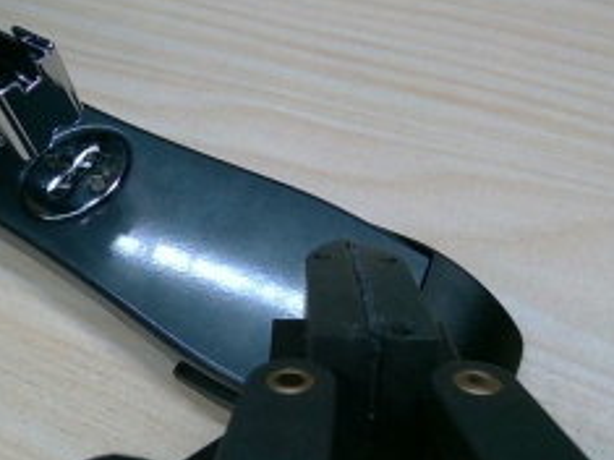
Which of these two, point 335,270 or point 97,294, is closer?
point 335,270

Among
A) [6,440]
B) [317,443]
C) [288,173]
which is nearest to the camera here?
[317,443]

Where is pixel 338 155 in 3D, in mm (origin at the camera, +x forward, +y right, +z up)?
(158, 9, 20)

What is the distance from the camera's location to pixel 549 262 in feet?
0.46

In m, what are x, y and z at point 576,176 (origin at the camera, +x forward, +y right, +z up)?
(0.153, 0.072, 0.014)

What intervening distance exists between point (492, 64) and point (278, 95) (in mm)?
67

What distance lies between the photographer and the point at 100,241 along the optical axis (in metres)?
0.13

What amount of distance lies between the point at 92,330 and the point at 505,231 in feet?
0.34

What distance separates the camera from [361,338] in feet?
0.24

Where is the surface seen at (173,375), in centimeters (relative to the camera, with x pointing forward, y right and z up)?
(12.4, -2.9, -3.2)

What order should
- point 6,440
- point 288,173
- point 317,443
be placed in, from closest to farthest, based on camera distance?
point 317,443, point 6,440, point 288,173

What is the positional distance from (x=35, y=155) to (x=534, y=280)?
0.401 ft

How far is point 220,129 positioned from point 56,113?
0.149ft

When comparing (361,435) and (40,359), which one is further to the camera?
(40,359)

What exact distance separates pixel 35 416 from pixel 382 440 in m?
0.08

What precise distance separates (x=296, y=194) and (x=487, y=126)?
0.238 ft

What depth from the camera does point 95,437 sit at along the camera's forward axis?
0.12 meters

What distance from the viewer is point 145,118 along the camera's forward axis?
16.7 centimetres

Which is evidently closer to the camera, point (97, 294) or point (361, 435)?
point (361, 435)

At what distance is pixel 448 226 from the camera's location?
0.476 ft

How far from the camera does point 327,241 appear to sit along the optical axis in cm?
10.8

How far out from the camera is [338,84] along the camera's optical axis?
17.4 cm

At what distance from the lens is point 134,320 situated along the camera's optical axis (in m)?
0.12
